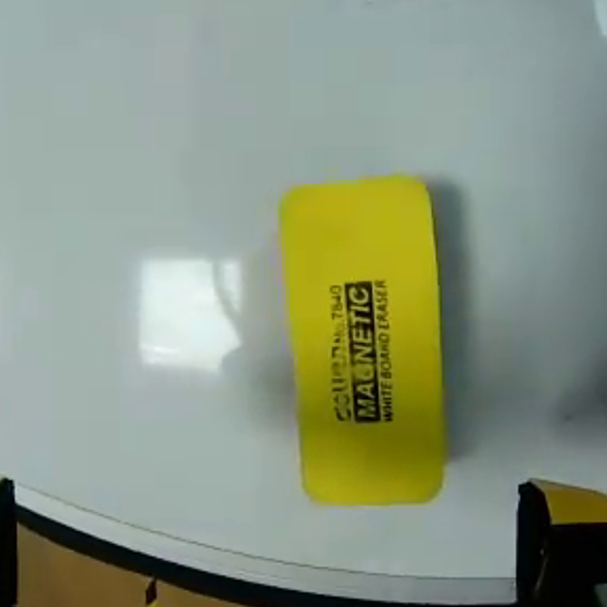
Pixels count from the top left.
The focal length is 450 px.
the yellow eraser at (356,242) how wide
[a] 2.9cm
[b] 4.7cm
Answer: b
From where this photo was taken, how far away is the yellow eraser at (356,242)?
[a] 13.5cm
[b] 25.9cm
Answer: a
